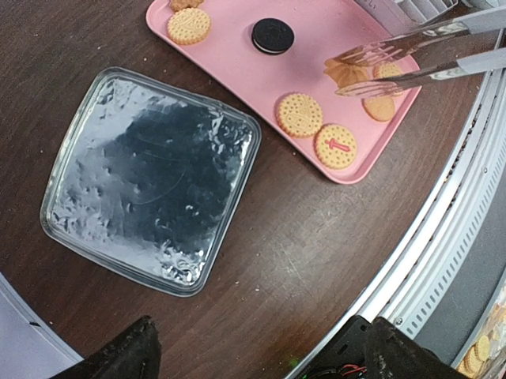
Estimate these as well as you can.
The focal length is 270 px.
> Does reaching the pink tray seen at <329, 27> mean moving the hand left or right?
right
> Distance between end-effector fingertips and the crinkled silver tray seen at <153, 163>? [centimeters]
Around 20 centimeters, I'd say.
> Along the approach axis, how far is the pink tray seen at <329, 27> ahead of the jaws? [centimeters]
I'd say 27 centimeters.
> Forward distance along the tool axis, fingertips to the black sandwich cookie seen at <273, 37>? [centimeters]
24 centimeters in the pointing direction.
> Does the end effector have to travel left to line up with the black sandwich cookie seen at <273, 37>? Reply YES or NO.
NO
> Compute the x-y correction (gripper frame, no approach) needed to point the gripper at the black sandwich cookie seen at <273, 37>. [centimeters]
Move the gripper 1 centimeter right and 14 centimeters up.
